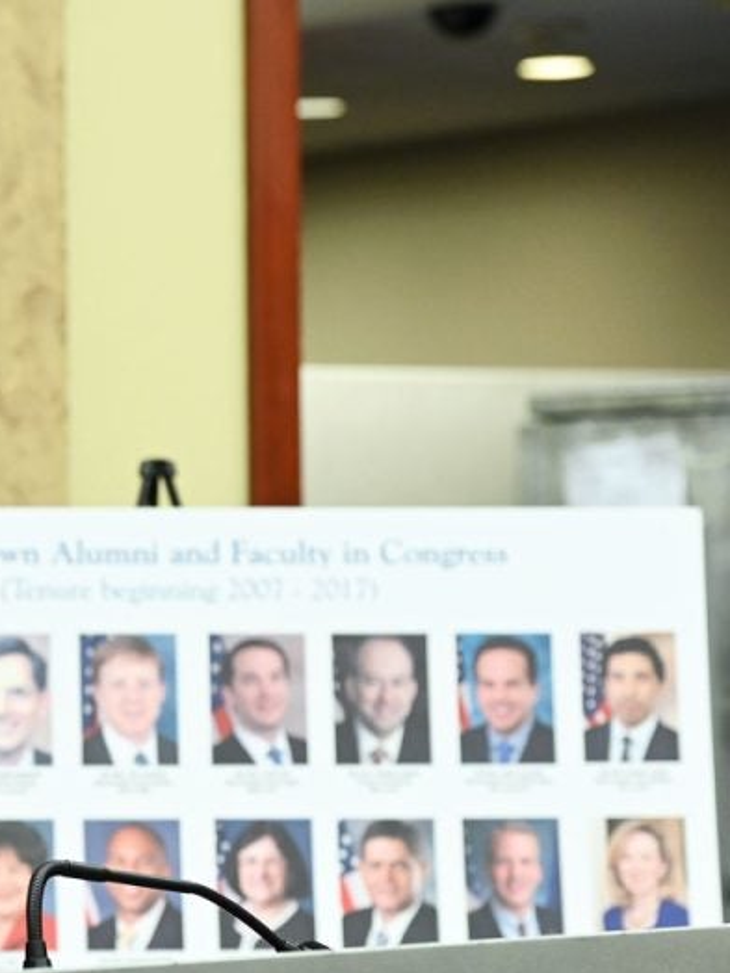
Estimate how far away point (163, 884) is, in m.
4.360
